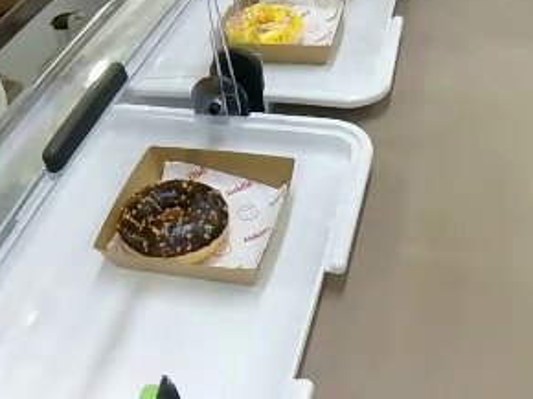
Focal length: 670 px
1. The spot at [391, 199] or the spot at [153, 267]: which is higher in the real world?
The spot at [153, 267]
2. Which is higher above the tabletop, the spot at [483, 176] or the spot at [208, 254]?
The spot at [208, 254]
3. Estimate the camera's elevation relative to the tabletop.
41.6 cm
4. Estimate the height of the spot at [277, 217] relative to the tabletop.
1.8 cm
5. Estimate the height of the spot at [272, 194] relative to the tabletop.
1.5 cm
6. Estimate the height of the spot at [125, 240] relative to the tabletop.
3.1 cm
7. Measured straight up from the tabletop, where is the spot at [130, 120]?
1.9 cm
